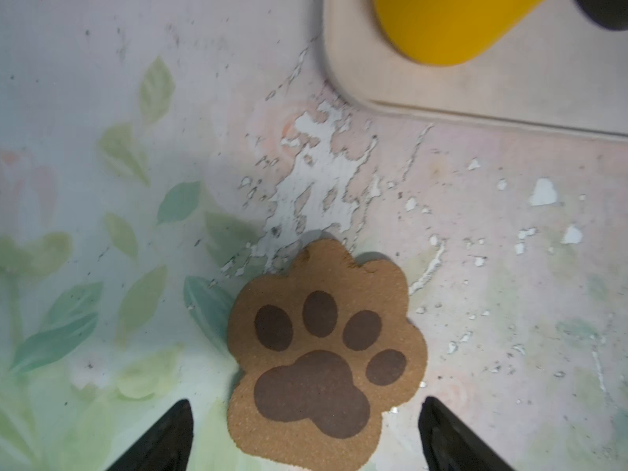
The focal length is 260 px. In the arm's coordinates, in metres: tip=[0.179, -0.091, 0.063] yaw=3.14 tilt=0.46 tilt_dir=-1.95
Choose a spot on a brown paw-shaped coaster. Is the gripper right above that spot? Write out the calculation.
Brown paw-shaped coaster: at (326, 345)
Spot straight below the gripper: (285, 352)
Offset right in the picture: about 0.023 m
Offset up in the picture: about 0.002 m
Picture right, in the arm's axes = (cos(yaw), sin(yaw)) = (cos(3.14), sin(3.14)) = (-1.000, 0.002)
Picture up, in the arm's axes = (-sin(yaw), cos(yaw)) = (-0.002, -1.000)
Move = offset right * picture right + offset up * picture up = 0.023 * (-1.000, 0.002) + 0.002 * (-0.002, -1.000) = (-0.023, -0.002) m
Target = tip + move = (0.179, -0.091) + (-0.023, -0.002) = (0.156, -0.093) m
Distance to move = sqrt((-0.023)^2 + (-0.002)^2) = 0.023 m
Lined up (within 0.02 m)? 0.023 >= 0.02, so no
